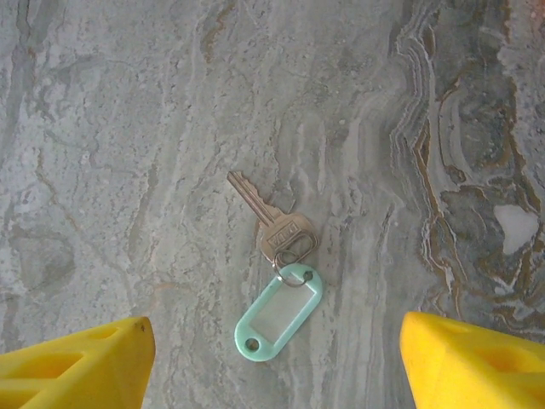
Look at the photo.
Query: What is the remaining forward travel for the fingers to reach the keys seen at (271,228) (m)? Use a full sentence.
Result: The forward offset of the keys seen at (271,228) from the gripper's fingertips along the gripper's axis is 0.065 metres.
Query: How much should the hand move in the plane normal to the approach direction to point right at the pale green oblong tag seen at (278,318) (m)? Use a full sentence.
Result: The in-plane displacement from the gripper axis to the pale green oblong tag seen at (278,318) amounts to 0.001 metres to the right and 0.037 metres down.
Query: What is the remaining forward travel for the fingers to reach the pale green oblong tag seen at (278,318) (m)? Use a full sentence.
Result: The forward offset of the pale green oblong tag seen at (278,318) from the gripper's fingertips along the gripper's axis is 0.043 metres.
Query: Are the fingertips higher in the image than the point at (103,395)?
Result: Yes.
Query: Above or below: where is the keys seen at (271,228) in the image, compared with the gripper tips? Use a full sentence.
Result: The keys seen at (271,228) appears above the gripper tips in the image.
